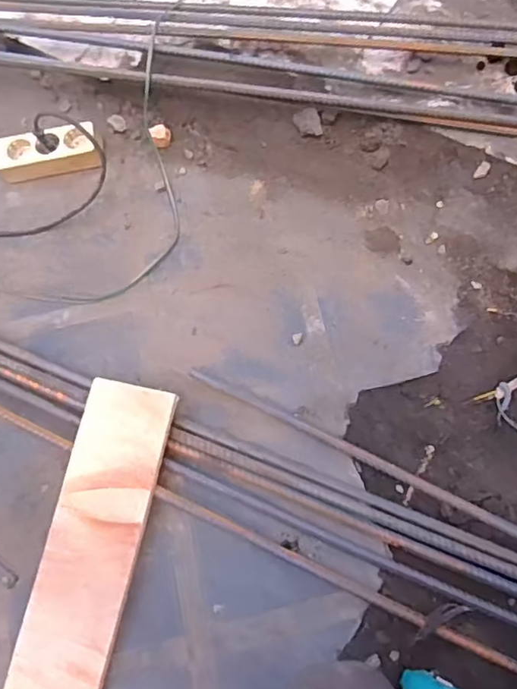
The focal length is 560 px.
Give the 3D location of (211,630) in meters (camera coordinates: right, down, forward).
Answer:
(-0.047, 0.324, 0.641)

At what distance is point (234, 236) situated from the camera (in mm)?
813

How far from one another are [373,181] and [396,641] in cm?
59.4

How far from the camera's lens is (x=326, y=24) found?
0.851 m

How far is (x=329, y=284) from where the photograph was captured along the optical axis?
2.497 feet

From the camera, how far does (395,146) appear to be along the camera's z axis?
78.5 cm

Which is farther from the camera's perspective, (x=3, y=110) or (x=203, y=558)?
(x=3, y=110)

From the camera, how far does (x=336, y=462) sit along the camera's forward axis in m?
0.686

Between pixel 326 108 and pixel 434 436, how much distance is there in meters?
0.495

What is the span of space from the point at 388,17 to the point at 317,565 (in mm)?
797

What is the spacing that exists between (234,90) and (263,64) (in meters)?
0.058

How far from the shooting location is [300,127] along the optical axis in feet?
2.700

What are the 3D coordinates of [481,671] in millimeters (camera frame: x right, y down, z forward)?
(256, 368, 605)

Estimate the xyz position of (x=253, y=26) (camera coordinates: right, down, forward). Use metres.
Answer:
(0.000, -0.498, 0.875)

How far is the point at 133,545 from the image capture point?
648 millimetres

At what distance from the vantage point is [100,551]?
0.650 m

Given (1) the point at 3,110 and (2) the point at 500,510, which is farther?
(1) the point at 3,110

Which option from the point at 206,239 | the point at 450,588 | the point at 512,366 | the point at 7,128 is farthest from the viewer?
the point at 7,128

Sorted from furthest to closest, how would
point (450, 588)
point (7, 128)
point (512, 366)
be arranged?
point (7, 128) > point (512, 366) > point (450, 588)

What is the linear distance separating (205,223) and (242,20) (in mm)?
336

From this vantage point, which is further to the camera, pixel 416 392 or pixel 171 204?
pixel 171 204

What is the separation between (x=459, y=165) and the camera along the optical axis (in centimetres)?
75.3

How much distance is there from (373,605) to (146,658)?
262 millimetres
